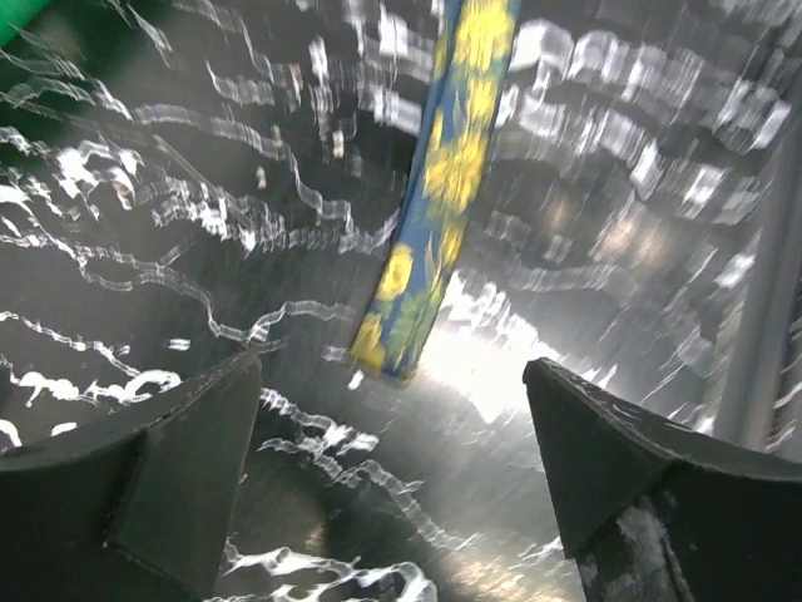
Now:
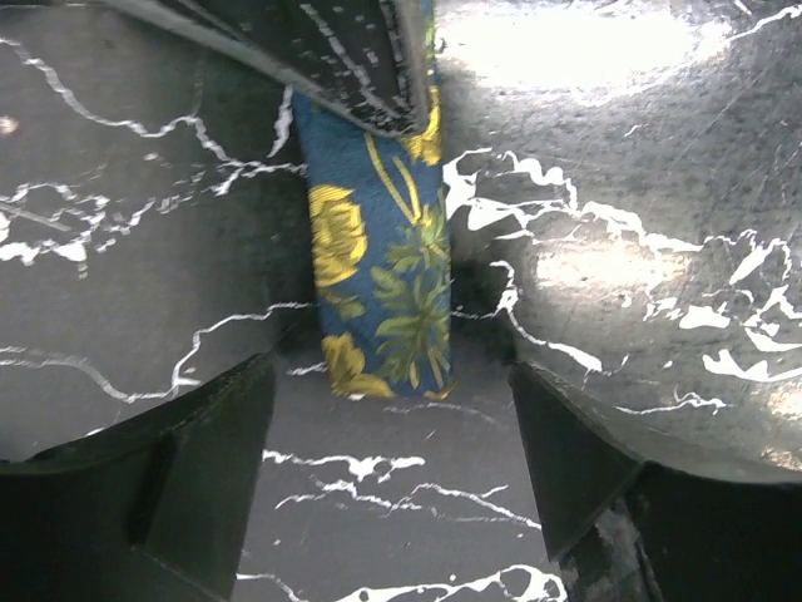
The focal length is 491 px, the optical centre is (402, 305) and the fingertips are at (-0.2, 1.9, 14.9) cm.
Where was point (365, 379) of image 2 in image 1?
[375, 350]
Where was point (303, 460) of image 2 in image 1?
[301, 412]
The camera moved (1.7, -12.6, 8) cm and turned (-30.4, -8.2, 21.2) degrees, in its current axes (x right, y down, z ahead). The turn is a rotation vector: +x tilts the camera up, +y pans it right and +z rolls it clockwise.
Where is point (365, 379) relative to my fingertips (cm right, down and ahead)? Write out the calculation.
Same point in image 1: (375, 350)
Lens distortion: small
With the camera's turn undone = (375, 350) rotated by (30.4, 8.2, -21.2) degrees = (414, 74)
Disparity in y = 74 - 379 = -305 px
Pixels from centre = 74 - 305 = -231 px
Depth = (focal length * move down - pixels from centre * move ahead) / disparity = (491 * (-12.6) - (-231) * 8) / (-305) = (-6186.6 - (-1848)) / (-305) = -4338.6 / (-305) = 14.2 cm
Right of the camera = (x - centre x) * depth / focal length = (365 - 402) * 14.2 / 491 = -1.1 cm
Down from the camera = (y - centre y) * depth / focal length = (379 - 305) * 14.2 / 491 = 2.1 cm
Offset = (right, down, depth) - fingertips = (-1.1, 2.1, 14.2) - (-0.2, 1.9, 14.9) = (-0.9, 0.2, -0.7) cm
Between the fingers? yes
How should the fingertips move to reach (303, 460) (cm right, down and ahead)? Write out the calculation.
Same point in image 1: (301, 412)
Lens distortion: small
With the camera's turn undone = (301, 412) rotated by (30.4, 8.2, -21.2) degrees = (368, 167)
Disparity in y = 167 - 460 = -293 px
Pixels from centre = 167 - 305 = -138 px
Depth = (focal length * move down - pixels from centre * move ahead) / disparity = (491 * (-12.6) - (-138) * 8) / (-293) = (-6186.6 - (-1104)) / (-293) = -5082.6 / (-293) = 17.3 cm
Right of the camera = (x - centre x) * depth / focal length = (303 - 402) * 17.3 / 491 = -3.5 cm
Down from the camera = (y - centre y) * depth / focal length = (460 - 305) * 17.3 / 491 = 5.5 cm
Offset = (right, down, depth) - fingertips = (-3.5, 5.5, 17.3) - (-0.2, 1.9, 14.9) = (-3.3, 3.6, 2.4) cm
Between the fingers? no
